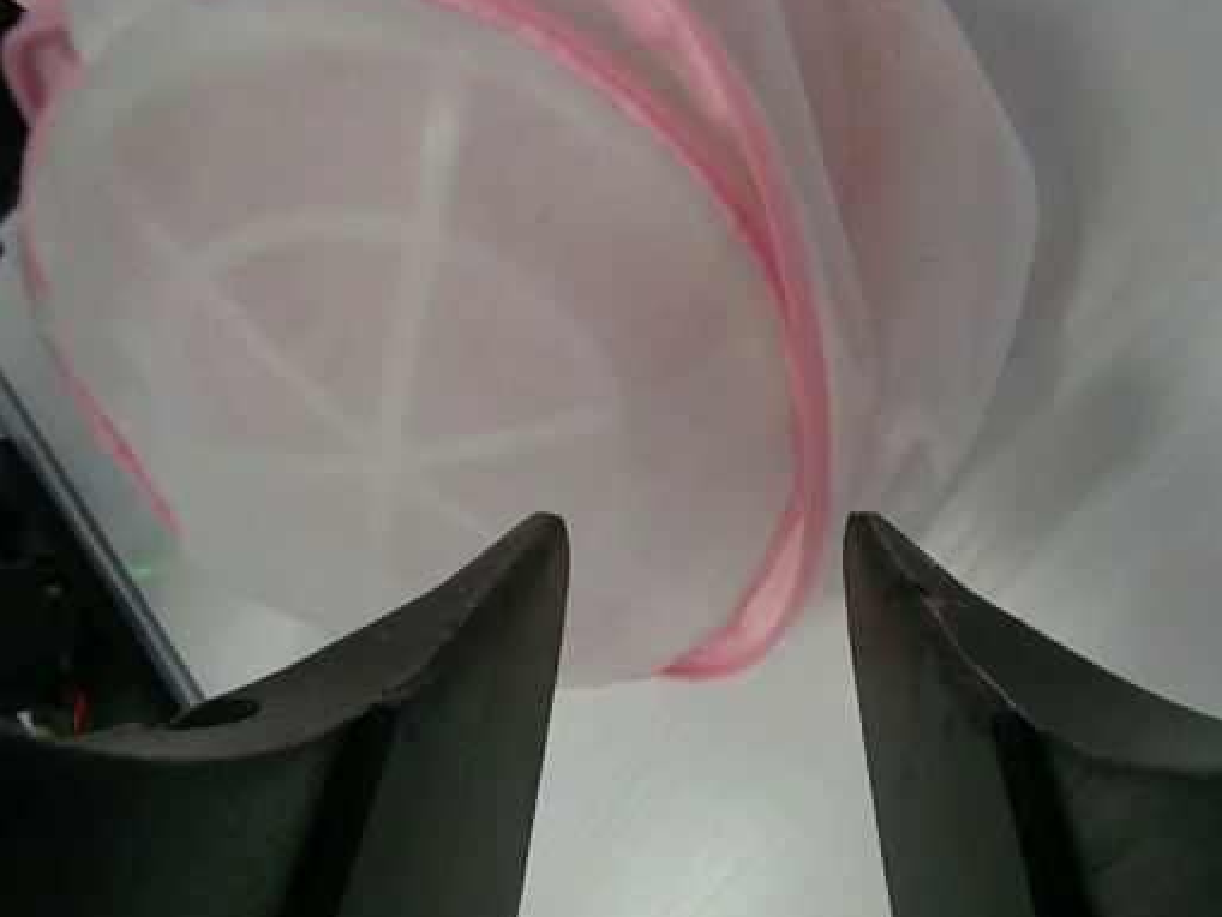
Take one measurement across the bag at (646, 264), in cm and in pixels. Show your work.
Physical size ≈ 18.8 cm
Endpoints: (25, 240), (1023, 280)
Apparent size = sqrt((1023 - 25)^2 + (280 - 240)^2) = 999 px
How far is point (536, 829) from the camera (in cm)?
28.7
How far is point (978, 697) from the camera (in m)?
0.080
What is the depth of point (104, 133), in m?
0.156
